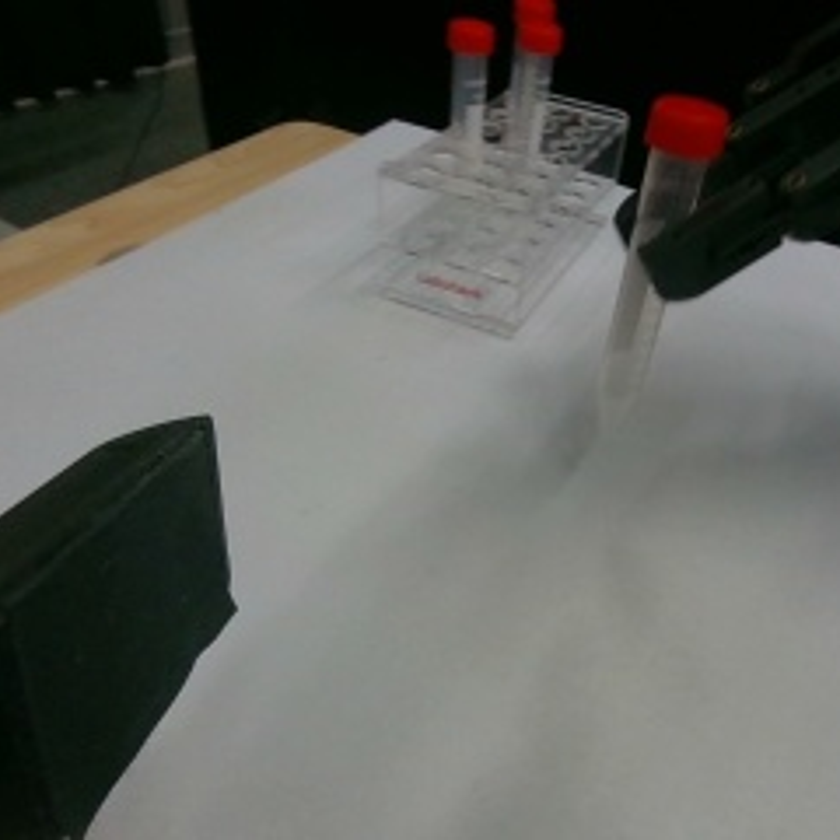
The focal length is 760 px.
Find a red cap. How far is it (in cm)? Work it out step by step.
Location: (687, 131)
Opposite edges: (649, 117), (727, 136)
Size in pixels = √((727 - 649)² + (136 - 117)²) = 80 px
True size ≈ 2.2 cm
Distance = focal length · true size / size in pixels = 760 · 2.2 / 80 = 20.9 cm
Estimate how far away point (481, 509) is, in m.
0.303
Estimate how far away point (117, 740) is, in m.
0.070
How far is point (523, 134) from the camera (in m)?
0.416
